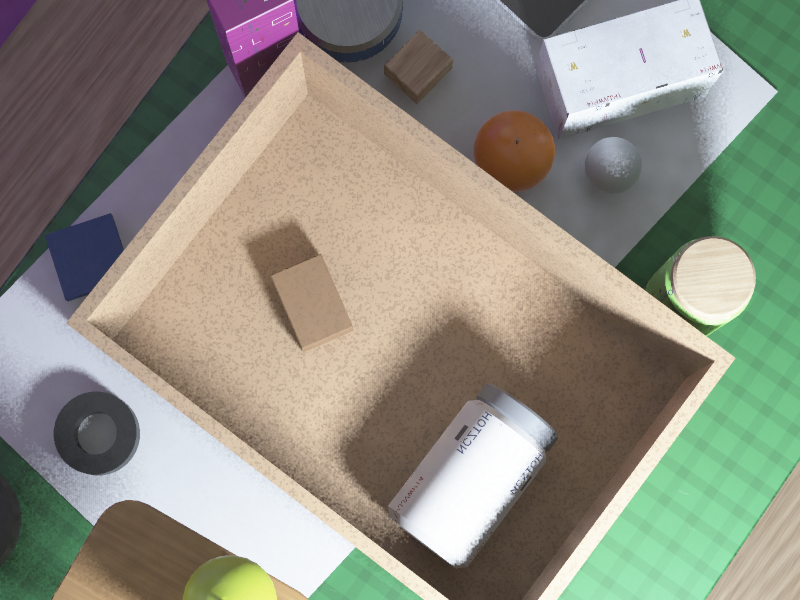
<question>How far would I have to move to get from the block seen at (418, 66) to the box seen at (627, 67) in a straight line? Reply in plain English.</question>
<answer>The Euclidean distance from the block seen at (418, 66) to the box seen at (627, 67) measures 0.5 feet.</answer>
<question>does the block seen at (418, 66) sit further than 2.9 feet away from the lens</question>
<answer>yes</answer>
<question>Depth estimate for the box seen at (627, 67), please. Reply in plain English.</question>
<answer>The z-distance from the camera to the box seen at (627, 67) is 4.2 feet.</answer>
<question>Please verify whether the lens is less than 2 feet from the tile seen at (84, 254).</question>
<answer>no</answer>
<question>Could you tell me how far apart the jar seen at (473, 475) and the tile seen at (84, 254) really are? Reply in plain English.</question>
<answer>The direct distance between the jar seen at (473, 475) and the tile seen at (84, 254) works out to 1.1 feet.</answer>
